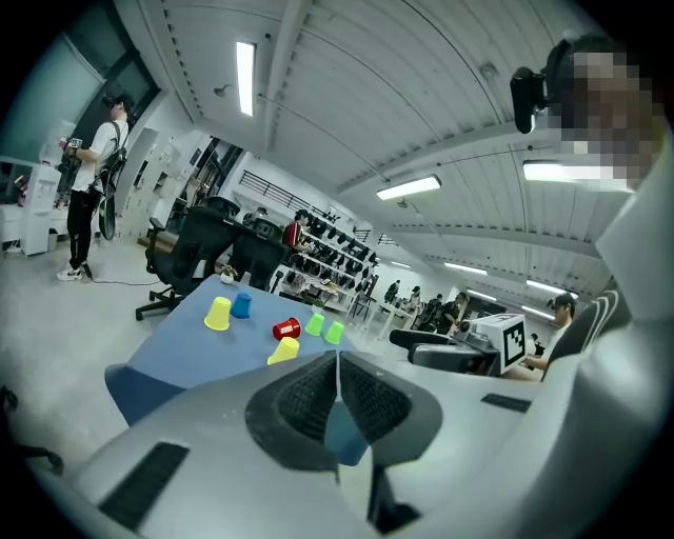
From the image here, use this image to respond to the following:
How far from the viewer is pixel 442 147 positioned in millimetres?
1319

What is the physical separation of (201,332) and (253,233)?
1093mm

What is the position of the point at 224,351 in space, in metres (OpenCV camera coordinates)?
(-0.271, 0.195, 0.324)

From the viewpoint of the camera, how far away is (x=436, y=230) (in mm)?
3137

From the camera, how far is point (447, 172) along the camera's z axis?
5.597 feet

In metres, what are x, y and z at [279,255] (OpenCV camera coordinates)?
(-0.508, -0.158, 1.420)

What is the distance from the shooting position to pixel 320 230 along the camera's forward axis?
3.193 m

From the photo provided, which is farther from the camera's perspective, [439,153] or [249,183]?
[249,183]

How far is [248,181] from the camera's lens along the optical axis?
19.940ft

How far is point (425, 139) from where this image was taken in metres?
1.433

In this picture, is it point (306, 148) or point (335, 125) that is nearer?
point (335, 125)

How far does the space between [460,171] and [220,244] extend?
283.7 centimetres

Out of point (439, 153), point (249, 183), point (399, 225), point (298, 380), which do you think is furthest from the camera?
point (249, 183)

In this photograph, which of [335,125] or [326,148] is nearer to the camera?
[335,125]

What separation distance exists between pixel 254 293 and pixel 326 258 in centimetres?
267.9

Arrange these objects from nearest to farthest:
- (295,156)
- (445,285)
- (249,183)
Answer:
(295,156) → (445,285) → (249,183)

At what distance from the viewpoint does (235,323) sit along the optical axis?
453 millimetres

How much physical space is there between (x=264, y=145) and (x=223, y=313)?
140.42 inches

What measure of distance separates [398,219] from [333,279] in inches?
89.53

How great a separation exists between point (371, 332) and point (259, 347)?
3.533 meters

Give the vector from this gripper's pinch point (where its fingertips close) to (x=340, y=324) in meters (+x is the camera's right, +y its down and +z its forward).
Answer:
(0.019, 0.179, 0.572)

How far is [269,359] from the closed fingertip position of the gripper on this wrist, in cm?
36.9

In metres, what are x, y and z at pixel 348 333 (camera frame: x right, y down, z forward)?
(0.267, 1.209, 3.023)

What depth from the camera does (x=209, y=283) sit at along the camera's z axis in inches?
23.94

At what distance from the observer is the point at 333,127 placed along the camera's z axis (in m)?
1.869

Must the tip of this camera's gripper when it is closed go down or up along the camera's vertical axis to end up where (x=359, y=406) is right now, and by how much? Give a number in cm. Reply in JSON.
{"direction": "down", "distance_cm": 2.4}

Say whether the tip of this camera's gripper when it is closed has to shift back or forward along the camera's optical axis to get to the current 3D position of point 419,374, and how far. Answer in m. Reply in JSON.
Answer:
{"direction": "back", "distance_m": 0.046}
